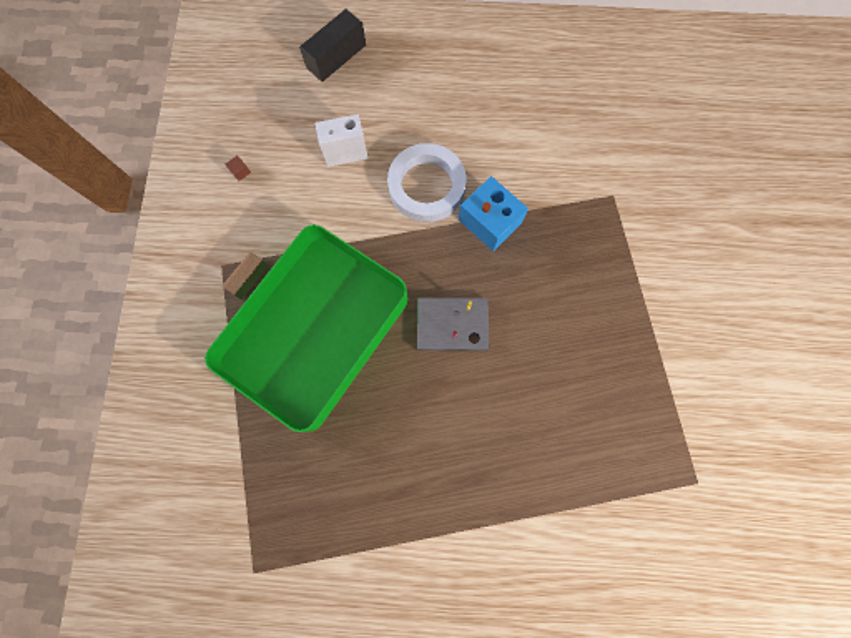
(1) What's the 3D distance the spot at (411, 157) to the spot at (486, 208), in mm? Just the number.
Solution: 145
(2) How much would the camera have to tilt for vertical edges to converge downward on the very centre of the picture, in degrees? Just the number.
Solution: 12
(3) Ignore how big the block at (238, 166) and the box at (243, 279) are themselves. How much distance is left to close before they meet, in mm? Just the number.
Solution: 123
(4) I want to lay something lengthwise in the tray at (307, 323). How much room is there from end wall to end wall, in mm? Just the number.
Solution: 230
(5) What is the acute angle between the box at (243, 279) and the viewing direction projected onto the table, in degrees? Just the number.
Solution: 35
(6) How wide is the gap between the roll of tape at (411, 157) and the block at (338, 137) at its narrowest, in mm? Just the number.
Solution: 43
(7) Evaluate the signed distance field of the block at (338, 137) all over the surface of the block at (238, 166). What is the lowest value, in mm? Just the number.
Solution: 113
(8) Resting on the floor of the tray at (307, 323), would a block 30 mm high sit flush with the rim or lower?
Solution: yep
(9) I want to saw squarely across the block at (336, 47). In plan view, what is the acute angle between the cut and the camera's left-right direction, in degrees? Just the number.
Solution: 45
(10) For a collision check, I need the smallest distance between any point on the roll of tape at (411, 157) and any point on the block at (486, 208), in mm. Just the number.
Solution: 13
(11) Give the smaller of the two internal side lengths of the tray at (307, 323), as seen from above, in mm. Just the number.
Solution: 163
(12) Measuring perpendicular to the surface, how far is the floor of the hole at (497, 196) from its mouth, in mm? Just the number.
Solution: 19
